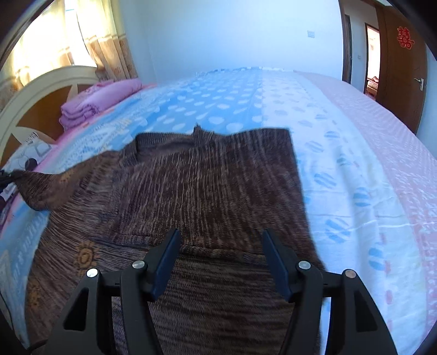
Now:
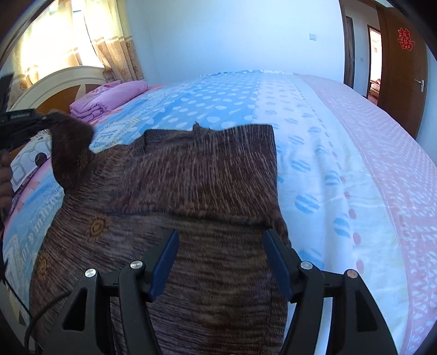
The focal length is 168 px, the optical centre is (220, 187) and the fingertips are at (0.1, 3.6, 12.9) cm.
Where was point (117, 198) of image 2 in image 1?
[106, 222]
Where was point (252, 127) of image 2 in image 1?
[267, 131]
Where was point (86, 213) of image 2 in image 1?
[72, 237]
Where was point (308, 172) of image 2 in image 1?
[333, 187]
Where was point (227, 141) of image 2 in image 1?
[238, 148]
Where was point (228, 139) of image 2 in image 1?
[239, 147]
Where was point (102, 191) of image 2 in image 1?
[89, 210]
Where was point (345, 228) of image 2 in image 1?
[380, 260]
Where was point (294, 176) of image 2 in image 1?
[320, 194]
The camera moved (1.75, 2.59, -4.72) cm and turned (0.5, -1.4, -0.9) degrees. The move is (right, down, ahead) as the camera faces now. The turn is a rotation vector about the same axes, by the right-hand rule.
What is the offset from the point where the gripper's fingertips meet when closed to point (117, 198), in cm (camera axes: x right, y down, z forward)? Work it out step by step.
Same point in image 1: (106, 222)
Lens distortion: too large to triangulate
Depth by eye ≈ 22.1 cm
Right of the camera ≈ -15.6 cm
Down from the camera ≈ 1.7 cm
Offset = (right, down, depth) − fingertips = (-15.6, 1.7, 22.1) − (0.1, 3.6, 12.9) = (-15.7, -1.9, 9.2) cm
Would closing now pinch that exact spot? no
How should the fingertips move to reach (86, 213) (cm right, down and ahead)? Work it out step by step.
Same point in image 1: (72, 237)
Lens distortion: too large to triangulate
Depth by eye ≈ 21.2 cm
Right of the camera ≈ -22.4 cm
Down from the camera ≈ 4.3 cm
Offset = (right, down, depth) − fingertips = (-22.4, 4.3, 21.2) − (0.1, 3.6, 12.9) = (-22.5, 0.7, 8.3) cm
Would closing now pinch that exact spot? no
